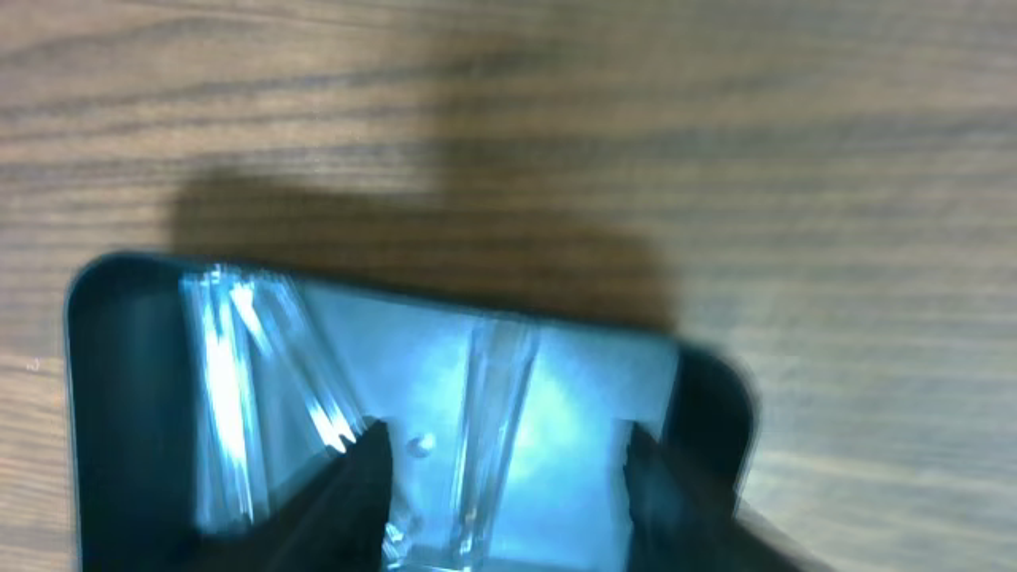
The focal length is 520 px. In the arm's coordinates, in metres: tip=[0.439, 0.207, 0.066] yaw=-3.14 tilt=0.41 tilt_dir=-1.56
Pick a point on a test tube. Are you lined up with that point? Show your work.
Test tube: pixel (488, 390)
Where the gripper would land: (528, 333)
Gap right in the picture ~ -0.013 m
Gap up in the picture ~ -0.020 m
Picture right, in the arm's axes = (cos(yaw), sin(yaw)) = (cos(-3.14), sin(-3.14)) = (-1.000, -0.002)
Picture up, in the arm's axes = (-sin(yaw), cos(yaw)) = (0.002, -1.000)
Move = gap right * picture right + gap up * picture up = -0.013 * (-1.000, -0.002) + (-0.020) * (0.002, -1.000) = (0.013, 0.020) m
New position = tip + move = (0.439, 0.207) + (0.013, 0.020) = (0.452, 0.227) m
Length of the move = sqrt(0.013**2 + 0.020**2) = 0.024 m
Lined up (within 0.02 m)? 0.024 >= 0.02, so no
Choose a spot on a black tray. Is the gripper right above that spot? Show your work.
Black tray: pixel (96, 332)
Where the gripper would land: (528, 333)
Gap right in the picture ~ -0.122 m
Gap up in the picture ~ 0.009 m
Picture right, in the arm's axes = (cos(yaw), sin(yaw)) = (cos(-3.14), sin(-3.14)) = (-1.000, -0.002)
Picture up, in the arm's axes = (-sin(yaw), cos(yaw)) = (0.002, -1.000)
Move = gap right * picture right + gap up * picture up = -0.122 * (-1.000, -0.002) + 0.009 * (0.002, -1.000) = (0.122, -0.009) m
New position = tip + move = (0.439, 0.207) + (0.122, -0.009) = (0.561, 0.198) m
Length of the move = sqrt(0.122**2 + (-0.009)**2) = 0.122 m
Lined up (within 0.02 m)? 0.122 >= 0.02, so no
